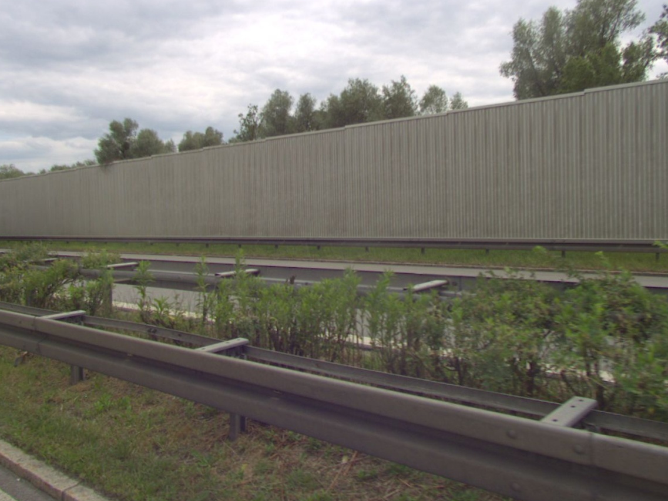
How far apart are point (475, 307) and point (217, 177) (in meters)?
22.9

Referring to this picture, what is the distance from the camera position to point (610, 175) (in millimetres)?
15671

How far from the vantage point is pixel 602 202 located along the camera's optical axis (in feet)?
52.0

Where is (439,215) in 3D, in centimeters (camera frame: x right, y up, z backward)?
(332, 110, -1876)

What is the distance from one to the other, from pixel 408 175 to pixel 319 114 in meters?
45.0

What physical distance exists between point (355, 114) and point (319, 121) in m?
5.46

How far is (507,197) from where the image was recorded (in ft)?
57.0

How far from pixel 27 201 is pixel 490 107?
31.9m

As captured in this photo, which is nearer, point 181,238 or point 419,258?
point 419,258

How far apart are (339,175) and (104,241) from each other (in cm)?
1346

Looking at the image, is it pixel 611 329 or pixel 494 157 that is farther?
pixel 494 157

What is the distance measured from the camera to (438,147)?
18.6 m

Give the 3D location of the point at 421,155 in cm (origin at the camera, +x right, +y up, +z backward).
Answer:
(280, 298, -1898)

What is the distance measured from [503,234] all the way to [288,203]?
8.59 meters

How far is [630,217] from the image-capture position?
1547cm

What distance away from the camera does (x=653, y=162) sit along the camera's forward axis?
1507 cm

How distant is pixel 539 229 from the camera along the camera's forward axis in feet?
55.4

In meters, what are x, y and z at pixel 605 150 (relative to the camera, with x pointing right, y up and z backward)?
(7.05, 2.57, -15.67)

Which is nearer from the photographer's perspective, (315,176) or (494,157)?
(494,157)

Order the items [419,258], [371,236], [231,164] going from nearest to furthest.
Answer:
[419,258] < [371,236] < [231,164]

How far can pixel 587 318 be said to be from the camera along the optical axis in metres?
3.09

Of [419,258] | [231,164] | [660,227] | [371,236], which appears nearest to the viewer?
[660,227]

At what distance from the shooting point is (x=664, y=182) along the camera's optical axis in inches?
589
